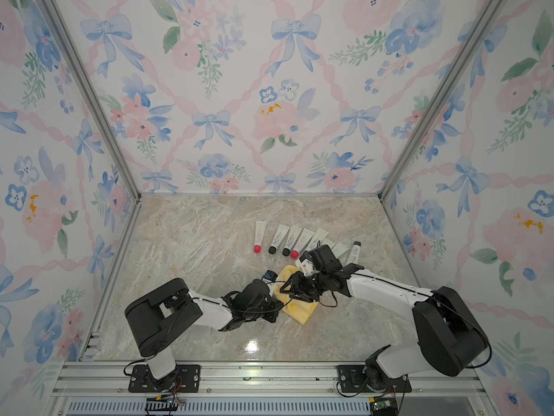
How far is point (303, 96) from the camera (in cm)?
91.8
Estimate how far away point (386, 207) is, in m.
1.25
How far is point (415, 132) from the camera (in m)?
0.99
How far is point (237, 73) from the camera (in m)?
0.86
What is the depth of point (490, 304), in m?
0.72
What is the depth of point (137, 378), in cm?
75.2
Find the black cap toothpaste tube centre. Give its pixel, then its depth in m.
(294, 232), 1.085 m
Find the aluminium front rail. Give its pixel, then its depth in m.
(315, 383), 0.772 m
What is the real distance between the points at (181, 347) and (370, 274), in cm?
60.1
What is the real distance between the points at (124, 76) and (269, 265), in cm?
82.9
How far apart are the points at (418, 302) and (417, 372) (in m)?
0.18
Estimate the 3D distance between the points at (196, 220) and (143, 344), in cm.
72.1
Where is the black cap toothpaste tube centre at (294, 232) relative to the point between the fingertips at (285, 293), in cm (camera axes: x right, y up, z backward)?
7.3, 19.6, -21.7
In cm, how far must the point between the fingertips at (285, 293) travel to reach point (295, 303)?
4.8
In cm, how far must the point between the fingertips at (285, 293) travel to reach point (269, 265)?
15.5
